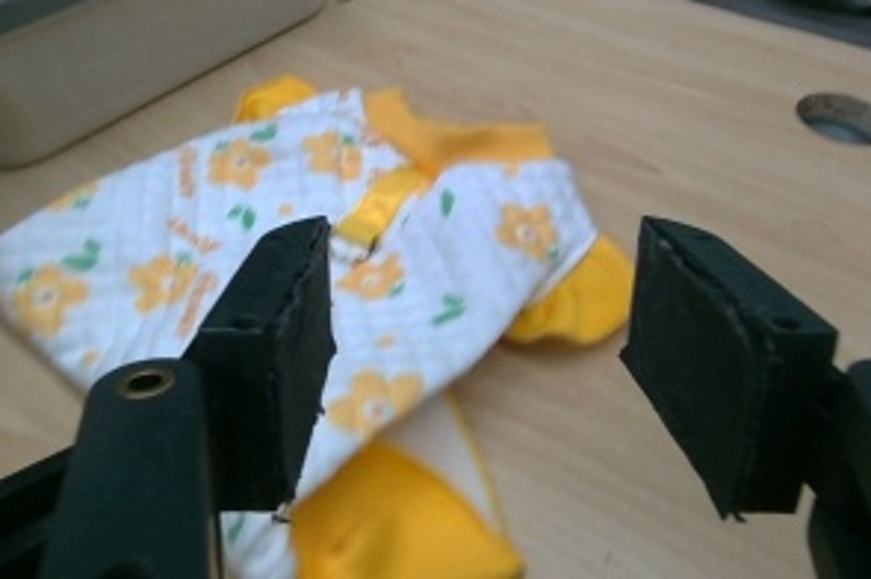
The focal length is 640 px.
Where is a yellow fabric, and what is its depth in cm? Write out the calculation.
Location: (577, 314)
Opposite edges: (557, 287), (607, 337)
Span in the image = √((607 − 557)² + (337 − 287)²) = 71 px
True span ≈ 2.7 cm
Depth = focal length × true span / span in the image = 640 × 2.7 / 71 = 24.3 cm
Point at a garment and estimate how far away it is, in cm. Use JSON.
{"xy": [465, 234], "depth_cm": 26.1}
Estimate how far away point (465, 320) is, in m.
0.231
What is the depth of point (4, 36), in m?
0.297
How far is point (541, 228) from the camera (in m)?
0.263
